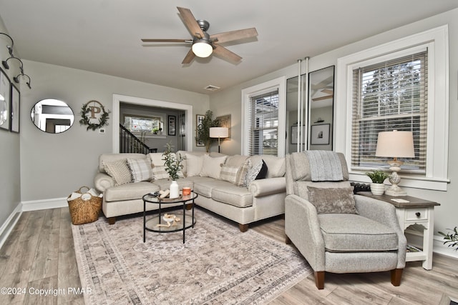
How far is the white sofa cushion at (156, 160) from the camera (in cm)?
400.0
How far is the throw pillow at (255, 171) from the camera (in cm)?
304.7
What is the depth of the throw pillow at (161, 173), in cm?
384.4
